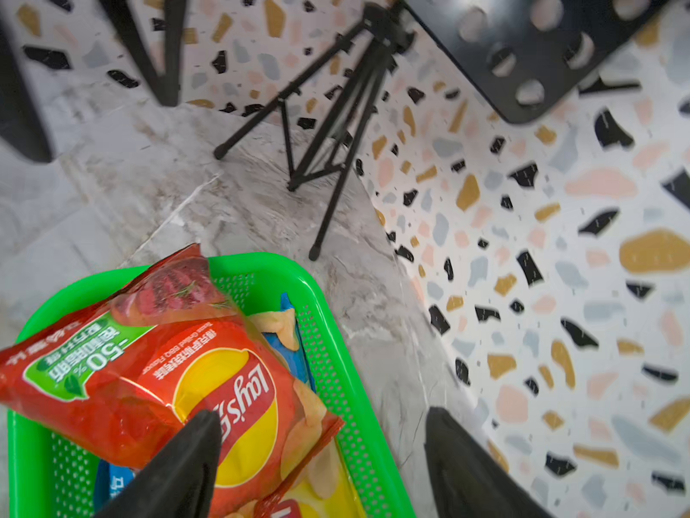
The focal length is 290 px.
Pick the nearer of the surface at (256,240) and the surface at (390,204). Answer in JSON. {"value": "surface at (256,240)"}
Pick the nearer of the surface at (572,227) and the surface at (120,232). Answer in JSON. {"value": "surface at (120,232)"}
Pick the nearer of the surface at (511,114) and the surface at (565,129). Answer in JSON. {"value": "surface at (511,114)"}
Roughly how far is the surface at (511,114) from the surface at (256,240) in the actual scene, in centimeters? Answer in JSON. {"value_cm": 36.5}
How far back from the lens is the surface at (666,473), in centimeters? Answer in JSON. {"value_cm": 40.2}
